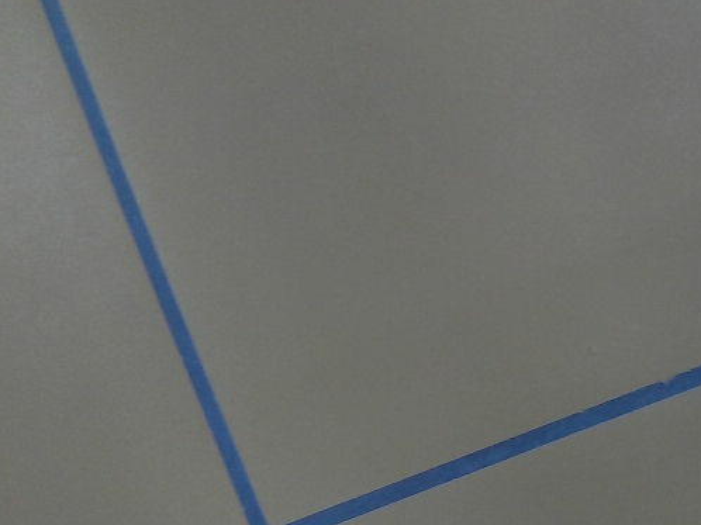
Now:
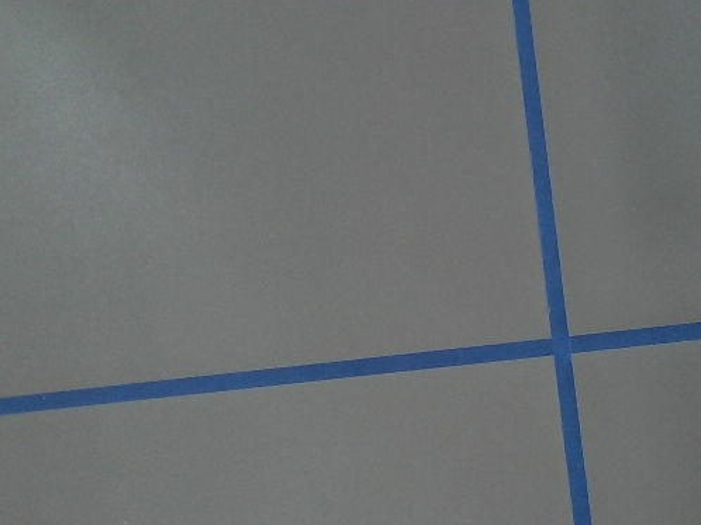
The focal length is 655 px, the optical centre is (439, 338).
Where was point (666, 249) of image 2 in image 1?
[344, 412]
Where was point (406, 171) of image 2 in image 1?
[70, 399]
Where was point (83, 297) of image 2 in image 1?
out of view
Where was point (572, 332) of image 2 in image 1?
out of view
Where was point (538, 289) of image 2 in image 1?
[228, 486]
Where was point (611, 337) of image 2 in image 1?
[312, 516]
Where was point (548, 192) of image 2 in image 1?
[212, 384]
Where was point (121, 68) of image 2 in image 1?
out of view
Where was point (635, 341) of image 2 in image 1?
[337, 515]
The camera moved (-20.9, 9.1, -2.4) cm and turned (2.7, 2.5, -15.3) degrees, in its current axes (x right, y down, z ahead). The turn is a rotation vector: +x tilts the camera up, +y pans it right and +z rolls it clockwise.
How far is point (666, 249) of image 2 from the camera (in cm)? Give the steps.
In image 1: (344, 412)
Lens distortion: small
Without the rotation = (344, 412) rotated by (-2.7, -2.5, 15.3) degrees = (294, 412)
Disparity in x = 294 − 666 = -372 px
Pixels from centre = 294 − 439 = -145 px
Depth = (focal length × move right − pixels from centre × move ahead) / disparity = (655 × (-20.9) − (-145) × (-2.4)) / (-372) = (-13689.5 − 348) / (-372) = -14037.5 / (-372) = 37.7 cm
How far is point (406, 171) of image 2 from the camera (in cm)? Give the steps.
In image 1: (70, 399)
Lens distortion: small
Without the rotation = (70, 399) rotated by (-2.7, -2.5, 15.3) degrees = (24, 325)
Disparity in x = 24 − 406 = -382 px
Pixels from centre = 24 − 439 = -415 px
Depth = (focal length × move right − pixels from centre × move ahead) / disparity = (655 × (-20.9) − (-415) × (-2.4)) / (-382) = (-13689.5 − 996) / (-382) = -14685.5 / (-382) = 38.4 cm
